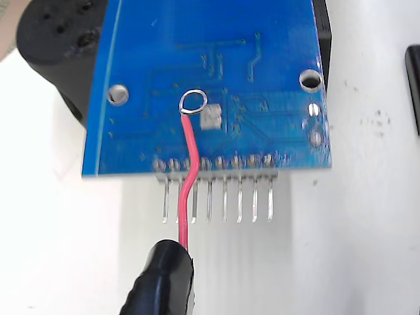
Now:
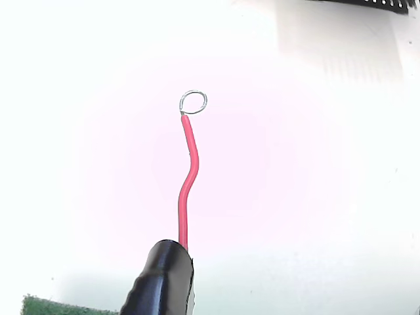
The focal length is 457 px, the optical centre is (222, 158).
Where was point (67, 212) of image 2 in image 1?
out of view
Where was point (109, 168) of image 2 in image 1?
out of view
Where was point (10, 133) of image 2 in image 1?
out of view
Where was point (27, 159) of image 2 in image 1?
out of view
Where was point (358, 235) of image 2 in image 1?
out of view
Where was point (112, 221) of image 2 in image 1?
out of view
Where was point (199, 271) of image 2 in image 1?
out of view
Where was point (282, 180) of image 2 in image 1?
out of view
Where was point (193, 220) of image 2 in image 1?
out of view
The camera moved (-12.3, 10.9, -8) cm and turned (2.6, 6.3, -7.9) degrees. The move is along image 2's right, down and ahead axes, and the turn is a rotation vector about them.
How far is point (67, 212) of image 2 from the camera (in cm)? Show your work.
In image 1: out of view, so can't triangulate
Depth by eye ≈ 24.7 cm
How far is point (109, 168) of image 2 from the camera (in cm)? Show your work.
In image 1: out of view, so can't triangulate
Depth by eye ≈ 25.9 cm
